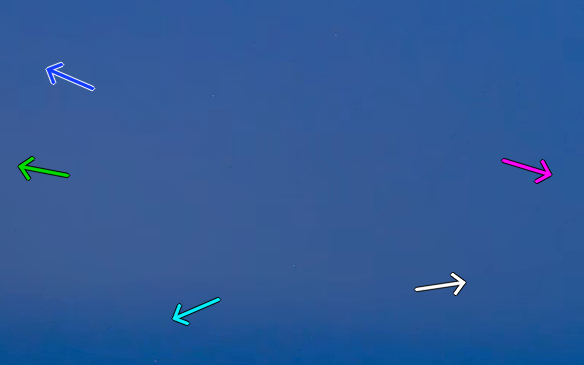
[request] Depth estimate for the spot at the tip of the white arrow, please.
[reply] 151 millimeters.
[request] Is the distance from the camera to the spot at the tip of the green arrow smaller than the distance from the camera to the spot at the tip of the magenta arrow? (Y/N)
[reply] Y.
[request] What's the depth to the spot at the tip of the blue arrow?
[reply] 108 millimeters.
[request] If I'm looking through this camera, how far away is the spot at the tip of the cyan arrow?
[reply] 119 millimeters.
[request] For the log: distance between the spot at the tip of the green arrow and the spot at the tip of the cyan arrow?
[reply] 51 millimeters.
